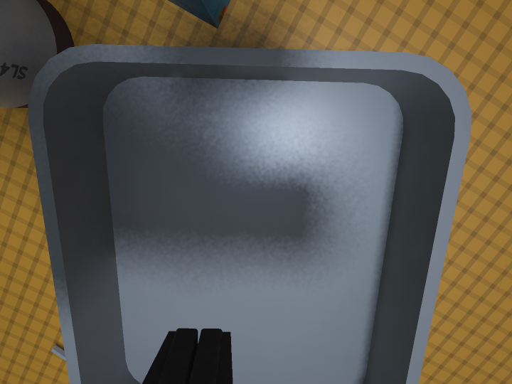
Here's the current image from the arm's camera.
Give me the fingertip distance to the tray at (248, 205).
8.7 cm
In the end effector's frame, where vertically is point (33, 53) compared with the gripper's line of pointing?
10.5 cm up
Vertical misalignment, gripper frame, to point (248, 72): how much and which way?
9.7 cm up
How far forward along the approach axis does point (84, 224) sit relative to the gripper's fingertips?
5.9 cm
